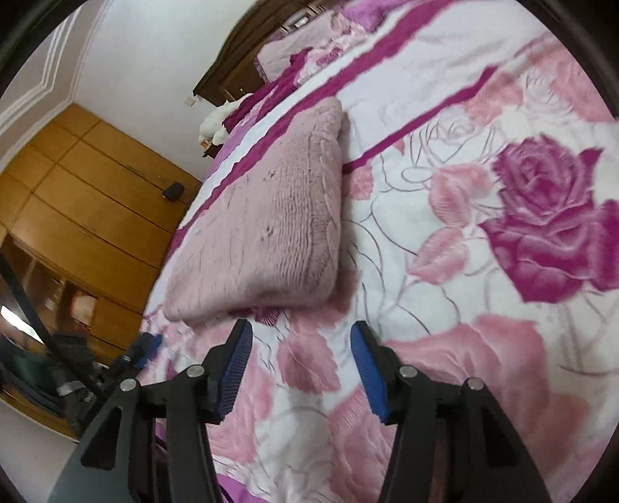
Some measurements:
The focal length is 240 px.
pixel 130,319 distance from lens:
1.564 m
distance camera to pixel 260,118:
0.704 m
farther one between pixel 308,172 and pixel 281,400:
pixel 308,172
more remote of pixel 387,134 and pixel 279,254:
pixel 387,134
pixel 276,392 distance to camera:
0.126 m
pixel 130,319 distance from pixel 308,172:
2.055 m
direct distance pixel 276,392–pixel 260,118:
0.830 m
